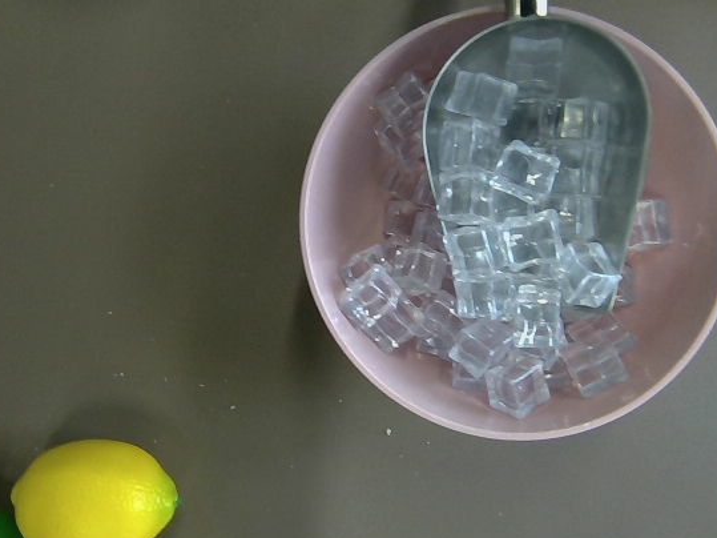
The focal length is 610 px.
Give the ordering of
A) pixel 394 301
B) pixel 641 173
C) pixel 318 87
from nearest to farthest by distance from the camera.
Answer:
pixel 641 173 < pixel 394 301 < pixel 318 87

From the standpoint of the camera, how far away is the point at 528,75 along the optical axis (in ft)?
0.972

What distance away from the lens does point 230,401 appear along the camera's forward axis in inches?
15.38

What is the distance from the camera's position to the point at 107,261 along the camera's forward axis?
39.4 cm

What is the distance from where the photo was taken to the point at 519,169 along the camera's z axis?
0.295 meters

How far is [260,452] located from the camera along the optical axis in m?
0.390

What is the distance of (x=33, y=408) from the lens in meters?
0.395

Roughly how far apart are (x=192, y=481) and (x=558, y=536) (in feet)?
0.764

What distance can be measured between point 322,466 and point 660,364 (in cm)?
20.7

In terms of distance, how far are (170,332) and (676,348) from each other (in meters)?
0.288

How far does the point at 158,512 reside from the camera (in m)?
0.352

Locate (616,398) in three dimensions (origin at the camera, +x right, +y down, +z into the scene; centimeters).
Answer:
(12.4, 6.2, 29.7)

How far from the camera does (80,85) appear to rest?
396 millimetres

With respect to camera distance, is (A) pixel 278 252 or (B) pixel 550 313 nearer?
(B) pixel 550 313

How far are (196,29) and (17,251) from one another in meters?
0.184

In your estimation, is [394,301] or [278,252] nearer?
[394,301]

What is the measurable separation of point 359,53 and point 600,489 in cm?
31.1

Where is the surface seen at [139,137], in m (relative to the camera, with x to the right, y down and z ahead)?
(-0.141, -0.084, 0.394)

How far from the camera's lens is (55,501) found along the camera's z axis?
331 mm

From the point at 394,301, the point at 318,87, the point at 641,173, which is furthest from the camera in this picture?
the point at 318,87

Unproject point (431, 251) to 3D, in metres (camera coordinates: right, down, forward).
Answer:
(0.039, -0.010, 0.330)

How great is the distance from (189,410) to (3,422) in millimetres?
124

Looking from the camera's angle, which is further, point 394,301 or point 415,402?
point 394,301
